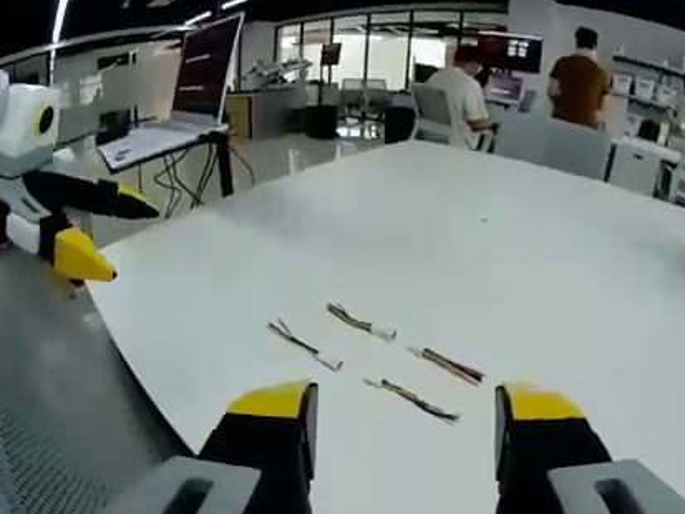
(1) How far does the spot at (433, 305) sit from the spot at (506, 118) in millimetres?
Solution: 1097 mm
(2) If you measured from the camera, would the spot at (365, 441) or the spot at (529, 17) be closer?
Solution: the spot at (365, 441)
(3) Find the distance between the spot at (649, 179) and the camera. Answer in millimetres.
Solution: 1916 mm
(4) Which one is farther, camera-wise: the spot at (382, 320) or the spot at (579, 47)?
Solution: the spot at (579, 47)
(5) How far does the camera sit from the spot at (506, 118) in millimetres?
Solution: 1171 mm
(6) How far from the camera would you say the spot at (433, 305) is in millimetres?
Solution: 408 mm
